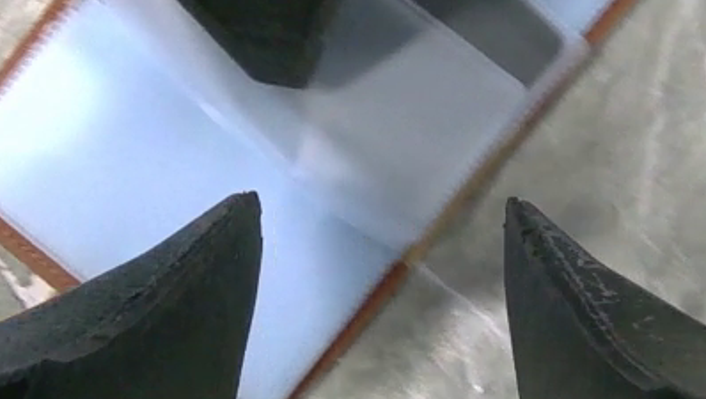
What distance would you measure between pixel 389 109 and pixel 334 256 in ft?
0.120

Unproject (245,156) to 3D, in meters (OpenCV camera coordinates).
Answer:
(-0.024, -0.010, 0.179)

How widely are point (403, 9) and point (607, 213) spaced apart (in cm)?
7.1

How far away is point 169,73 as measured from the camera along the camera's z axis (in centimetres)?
17.7

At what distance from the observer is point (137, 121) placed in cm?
17.8

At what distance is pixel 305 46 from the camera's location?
149 millimetres

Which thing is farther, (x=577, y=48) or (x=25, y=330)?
(x=577, y=48)

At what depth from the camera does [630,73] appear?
180mm

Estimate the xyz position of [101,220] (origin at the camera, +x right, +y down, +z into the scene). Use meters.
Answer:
(-0.057, 0.004, 0.182)

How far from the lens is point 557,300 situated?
0.094m

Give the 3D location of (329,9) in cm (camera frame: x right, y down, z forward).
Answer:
(-0.4, -3.5, 14.0)

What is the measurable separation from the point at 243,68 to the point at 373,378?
0.087 meters

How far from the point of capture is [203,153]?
0.587 feet

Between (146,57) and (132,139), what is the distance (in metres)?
0.019

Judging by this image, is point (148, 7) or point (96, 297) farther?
point (148, 7)

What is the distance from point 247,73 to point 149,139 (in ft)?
0.112

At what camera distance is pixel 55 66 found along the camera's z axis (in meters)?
0.177

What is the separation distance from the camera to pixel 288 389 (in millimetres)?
192

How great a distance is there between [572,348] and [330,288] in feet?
0.329

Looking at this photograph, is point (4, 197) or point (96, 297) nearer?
point (96, 297)

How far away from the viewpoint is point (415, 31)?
172 mm
